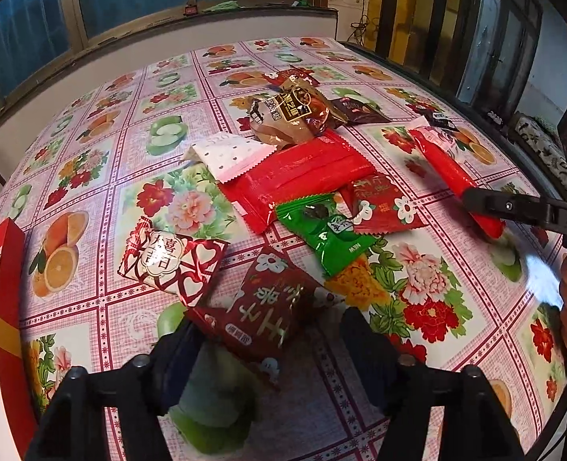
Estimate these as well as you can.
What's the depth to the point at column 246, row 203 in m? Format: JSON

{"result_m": 0.163}

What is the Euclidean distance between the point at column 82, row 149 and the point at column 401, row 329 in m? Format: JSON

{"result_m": 0.398}

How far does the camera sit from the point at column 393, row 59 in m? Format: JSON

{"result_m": 1.059}

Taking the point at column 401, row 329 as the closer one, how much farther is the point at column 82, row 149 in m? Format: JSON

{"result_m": 0.120}

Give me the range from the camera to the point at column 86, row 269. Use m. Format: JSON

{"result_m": 0.137}

